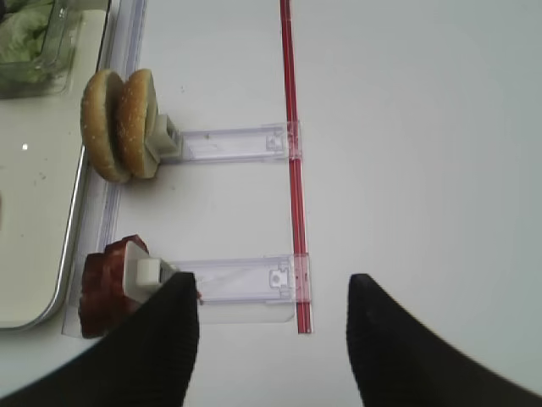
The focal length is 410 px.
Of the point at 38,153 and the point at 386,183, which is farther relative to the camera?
the point at 38,153

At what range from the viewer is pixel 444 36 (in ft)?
1.399

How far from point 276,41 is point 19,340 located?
0.357 metres

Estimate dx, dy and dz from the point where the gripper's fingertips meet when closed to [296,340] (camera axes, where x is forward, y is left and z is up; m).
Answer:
(0.191, -0.018, -0.079)

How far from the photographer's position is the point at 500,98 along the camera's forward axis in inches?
15.36

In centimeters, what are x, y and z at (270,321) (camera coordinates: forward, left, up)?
(31.7, 0.2, -10.0)

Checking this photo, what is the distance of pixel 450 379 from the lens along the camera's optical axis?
69mm

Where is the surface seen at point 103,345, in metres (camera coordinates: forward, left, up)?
(0.081, 0.033, -0.030)

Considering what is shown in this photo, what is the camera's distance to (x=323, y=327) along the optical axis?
12.33 inches

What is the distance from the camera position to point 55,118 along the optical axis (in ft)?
1.341

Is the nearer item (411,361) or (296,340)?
(411,361)

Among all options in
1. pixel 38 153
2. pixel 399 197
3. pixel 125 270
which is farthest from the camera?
pixel 38 153

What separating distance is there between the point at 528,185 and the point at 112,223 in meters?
0.356

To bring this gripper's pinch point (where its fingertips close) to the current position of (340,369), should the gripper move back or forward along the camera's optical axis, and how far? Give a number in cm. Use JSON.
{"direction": "forward", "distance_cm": 18.1}

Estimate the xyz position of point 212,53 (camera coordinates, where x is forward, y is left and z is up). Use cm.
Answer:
(43.5, 6.4, 14.3)

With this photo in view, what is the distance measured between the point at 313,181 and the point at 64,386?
31.0cm

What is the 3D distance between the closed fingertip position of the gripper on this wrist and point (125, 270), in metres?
0.189

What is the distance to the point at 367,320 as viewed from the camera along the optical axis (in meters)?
0.097

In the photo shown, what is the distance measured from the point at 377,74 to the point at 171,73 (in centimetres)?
20.8

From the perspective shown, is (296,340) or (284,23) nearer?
(296,340)

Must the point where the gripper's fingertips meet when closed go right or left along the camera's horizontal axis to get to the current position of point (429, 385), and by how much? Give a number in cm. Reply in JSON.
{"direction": "right", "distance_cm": 2.5}

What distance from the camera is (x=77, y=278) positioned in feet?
1.109

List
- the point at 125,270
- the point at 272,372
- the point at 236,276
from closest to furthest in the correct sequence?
the point at 125,270, the point at 272,372, the point at 236,276

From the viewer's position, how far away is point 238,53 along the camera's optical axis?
433mm

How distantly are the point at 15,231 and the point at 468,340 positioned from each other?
376mm

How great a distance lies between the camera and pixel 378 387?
91 millimetres

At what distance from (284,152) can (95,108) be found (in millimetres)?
161
